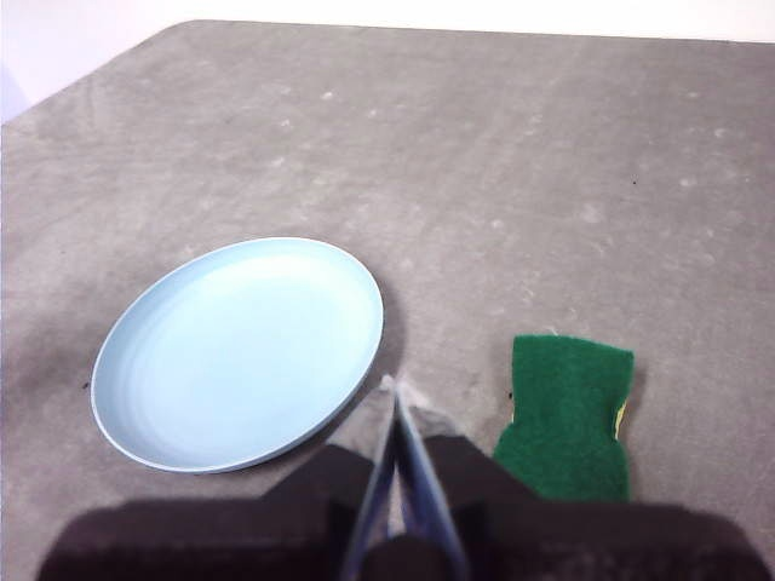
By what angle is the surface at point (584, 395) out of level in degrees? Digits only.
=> 18
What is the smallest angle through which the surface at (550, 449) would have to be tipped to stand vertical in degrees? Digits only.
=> 87
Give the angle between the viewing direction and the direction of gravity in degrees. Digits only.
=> 45
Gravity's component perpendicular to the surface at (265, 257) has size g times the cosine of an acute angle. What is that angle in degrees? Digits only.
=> 37
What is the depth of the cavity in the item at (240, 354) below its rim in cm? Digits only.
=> 2.1
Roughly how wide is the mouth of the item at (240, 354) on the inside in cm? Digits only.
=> 18.9
